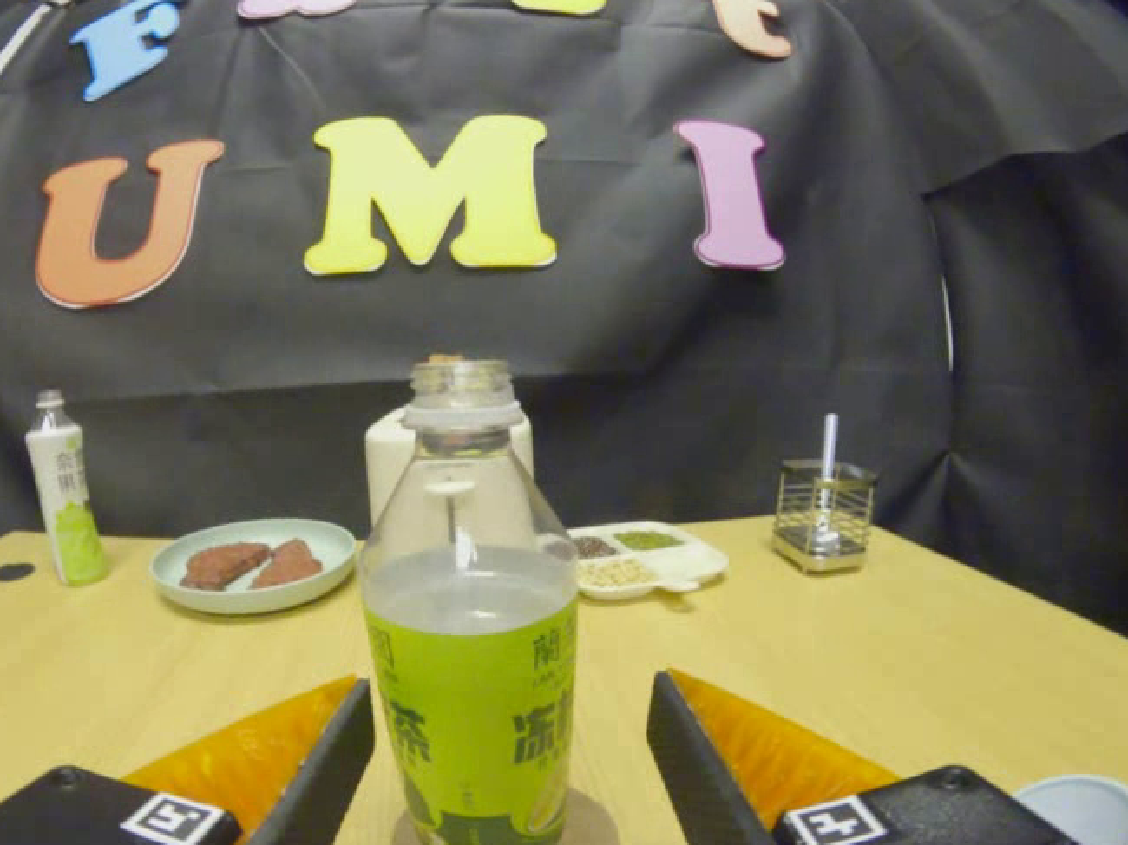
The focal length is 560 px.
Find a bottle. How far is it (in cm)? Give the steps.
Location: (472, 552)
Opposite edges: (369, 627), (575, 610)
Apparent span = √((575 − 369)² + (627 − 610)²) = 207 px
True span ≈ 5.3 cm
Distance = focal length × true span / apparent span = 560 × 5.3 / 207 = 14.3 cm
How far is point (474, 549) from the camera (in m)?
0.135
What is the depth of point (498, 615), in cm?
12.9
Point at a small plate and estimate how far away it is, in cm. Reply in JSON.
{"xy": [240, 599], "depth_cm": 37.6}
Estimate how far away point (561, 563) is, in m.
0.141
